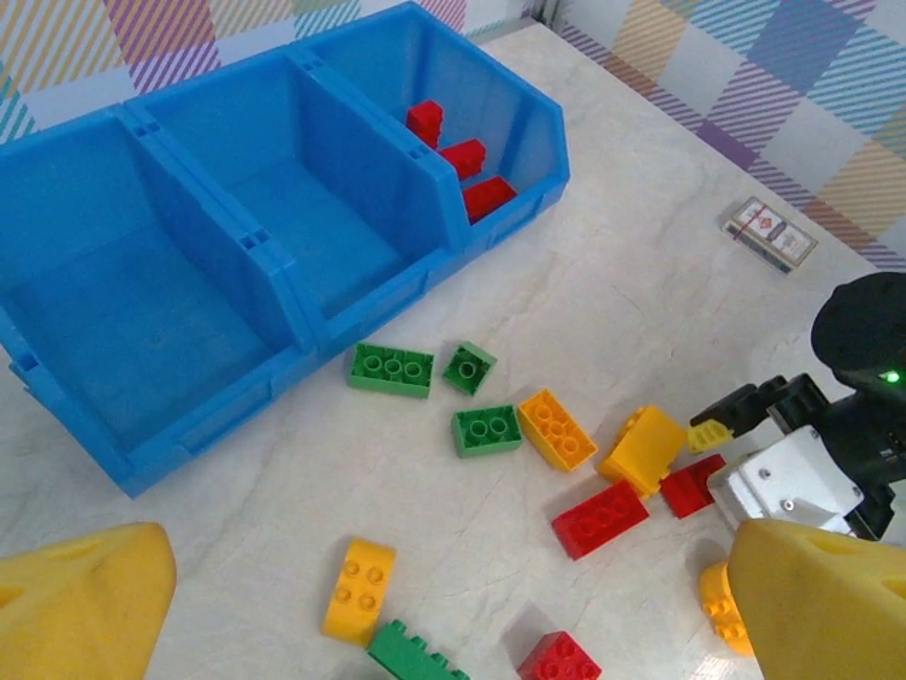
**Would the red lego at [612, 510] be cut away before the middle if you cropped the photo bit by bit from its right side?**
Yes

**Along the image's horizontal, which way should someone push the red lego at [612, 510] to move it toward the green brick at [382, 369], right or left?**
Left

